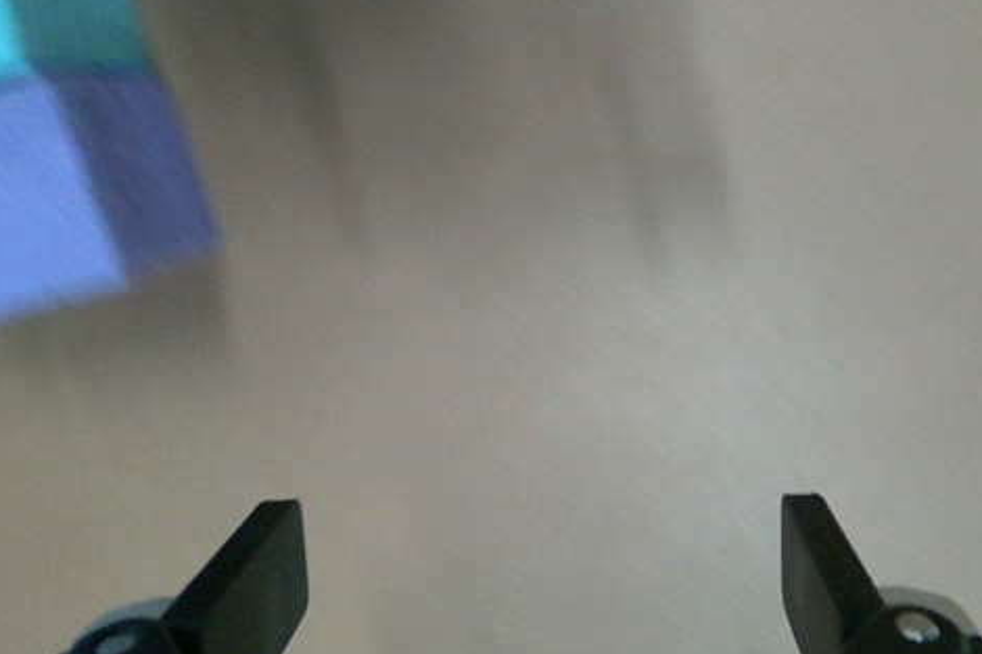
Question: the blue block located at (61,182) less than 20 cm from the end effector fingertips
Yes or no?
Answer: Yes

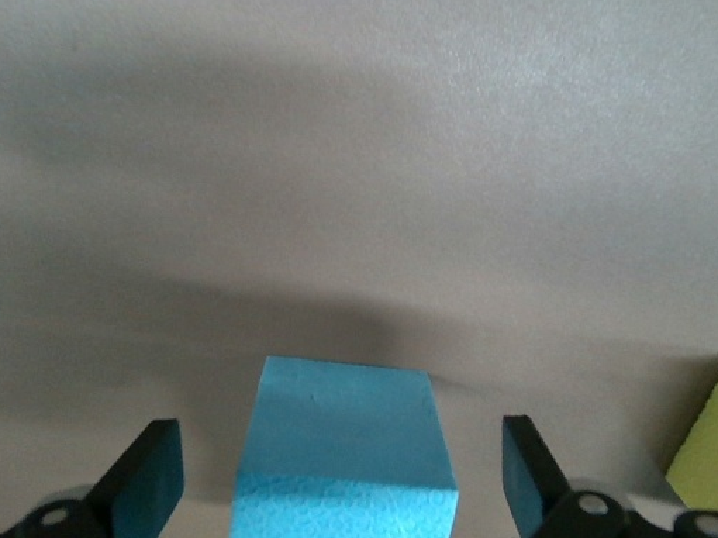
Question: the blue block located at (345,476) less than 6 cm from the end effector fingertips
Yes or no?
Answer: Yes

